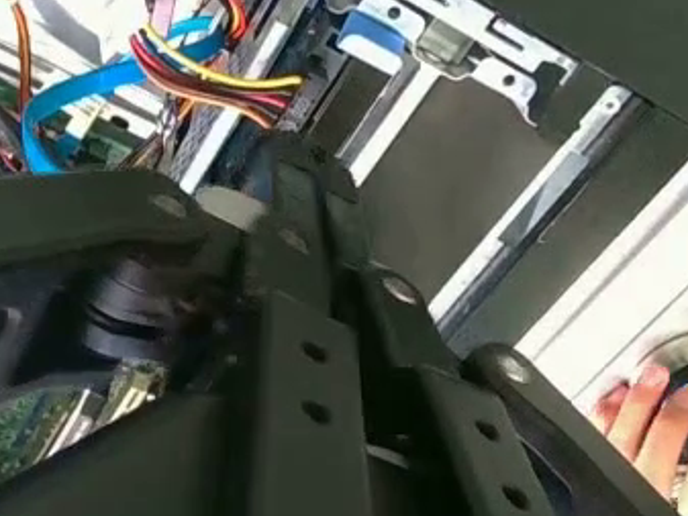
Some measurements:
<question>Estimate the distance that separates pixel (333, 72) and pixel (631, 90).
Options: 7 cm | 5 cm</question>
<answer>7 cm</answer>
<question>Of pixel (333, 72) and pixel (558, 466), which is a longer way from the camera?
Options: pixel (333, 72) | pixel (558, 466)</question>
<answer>pixel (333, 72)</answer>
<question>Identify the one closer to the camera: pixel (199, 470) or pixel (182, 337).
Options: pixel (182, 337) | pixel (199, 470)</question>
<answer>pixel (199, 470)</answer>
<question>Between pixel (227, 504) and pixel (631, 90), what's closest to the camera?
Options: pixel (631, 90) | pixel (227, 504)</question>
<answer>pixel (227, 504)</answer>
